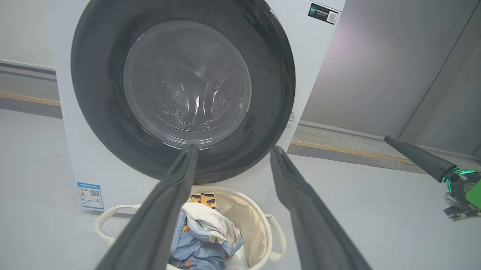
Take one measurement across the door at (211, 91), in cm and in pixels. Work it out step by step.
Actual span ≈ 47.5 cm
Opposite edges: (74, 91), (294, 91)
Apparent span = 294 - 74 = 220 px
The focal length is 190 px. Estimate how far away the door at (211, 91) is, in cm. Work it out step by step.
Depth = focal length * actual span / apparent span = 190 * 47.5 / 220 = 41.0 cm
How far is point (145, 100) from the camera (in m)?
0.472
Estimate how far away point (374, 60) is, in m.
1.315
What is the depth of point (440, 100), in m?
1.374
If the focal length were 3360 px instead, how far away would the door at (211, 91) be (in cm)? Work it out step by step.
Depth = focal length * actual span / apparent span = 3360 * 47.5 / 220 = 725.5 cm
